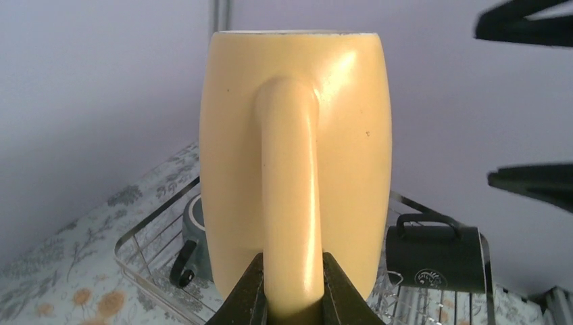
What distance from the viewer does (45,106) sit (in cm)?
34.4

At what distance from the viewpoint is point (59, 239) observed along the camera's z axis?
0.421m

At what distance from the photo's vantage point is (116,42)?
38.9 cm

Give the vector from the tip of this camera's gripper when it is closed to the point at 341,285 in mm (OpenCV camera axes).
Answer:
(10, -7, -29)

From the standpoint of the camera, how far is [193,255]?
35.9 cm

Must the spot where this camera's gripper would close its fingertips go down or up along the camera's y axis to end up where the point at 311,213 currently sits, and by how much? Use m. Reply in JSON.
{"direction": "up", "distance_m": 0.022}

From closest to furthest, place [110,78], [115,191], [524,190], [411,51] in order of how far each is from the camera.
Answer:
[524,190]
[110,78]
[411,51]
[115,191]

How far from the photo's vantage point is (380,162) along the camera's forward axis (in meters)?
0.098

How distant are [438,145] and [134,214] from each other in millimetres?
516

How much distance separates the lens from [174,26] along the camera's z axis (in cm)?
46.5

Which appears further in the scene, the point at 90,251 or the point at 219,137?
the point at 90,251

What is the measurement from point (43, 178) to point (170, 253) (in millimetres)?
193

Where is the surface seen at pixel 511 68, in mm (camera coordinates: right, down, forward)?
(304, -126, 393)

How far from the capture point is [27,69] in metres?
0.312

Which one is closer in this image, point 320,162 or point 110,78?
point 320,162

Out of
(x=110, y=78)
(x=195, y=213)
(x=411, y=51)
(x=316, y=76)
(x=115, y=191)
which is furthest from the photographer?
(x=115, y=191)

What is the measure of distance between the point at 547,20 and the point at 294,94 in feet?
0.614

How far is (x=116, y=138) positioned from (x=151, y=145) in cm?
8.0

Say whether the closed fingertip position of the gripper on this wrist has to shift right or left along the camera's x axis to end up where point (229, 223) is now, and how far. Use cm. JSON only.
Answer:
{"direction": "left", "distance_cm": 2.2}

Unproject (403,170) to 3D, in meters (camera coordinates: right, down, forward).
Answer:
(0.212, 0.017, 0.533)

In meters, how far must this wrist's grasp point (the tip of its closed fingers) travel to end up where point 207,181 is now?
0.042

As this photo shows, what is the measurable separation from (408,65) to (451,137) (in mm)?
137

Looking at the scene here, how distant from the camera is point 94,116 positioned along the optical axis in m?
0.406

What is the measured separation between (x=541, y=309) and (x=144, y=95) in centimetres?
76.4

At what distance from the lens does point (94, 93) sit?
1.287 ft

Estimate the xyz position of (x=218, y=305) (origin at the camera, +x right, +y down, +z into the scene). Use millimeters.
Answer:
(-93, 193, 392)

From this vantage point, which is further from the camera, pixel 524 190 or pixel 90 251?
pixel 90 251
